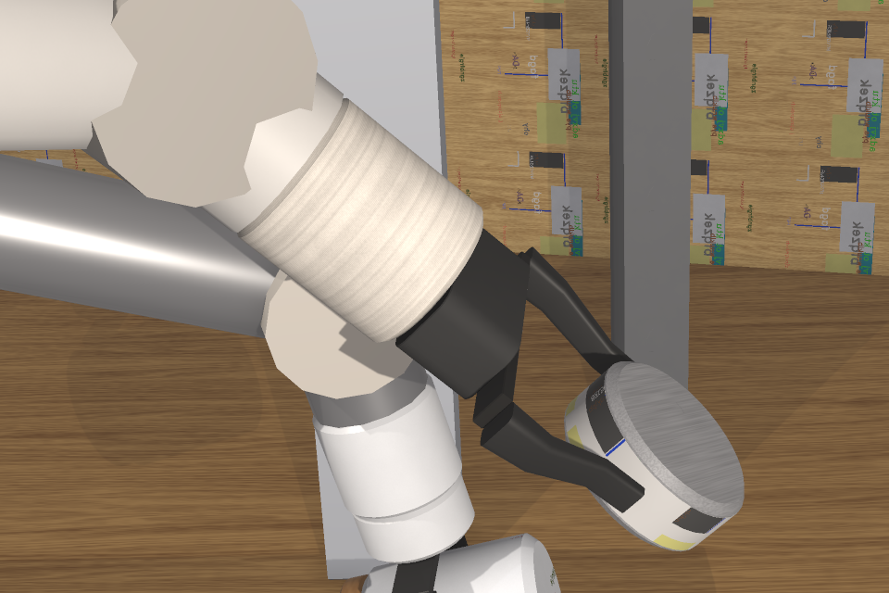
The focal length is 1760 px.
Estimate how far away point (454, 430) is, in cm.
250.1
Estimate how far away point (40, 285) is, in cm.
90.3
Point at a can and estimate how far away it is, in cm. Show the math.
Location: (659, 454)
Endpoints: (592, 383), (714, 530)
Apparent size = √((714 − 592)² + (530 − 383)²) = 191 px
Physical size ≈ 8.3 cm
Depth = focal length × physical size ÷ apparent size = 1760 × 8.3 ÷ 191 = 76.5 cm
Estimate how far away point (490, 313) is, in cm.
72.9
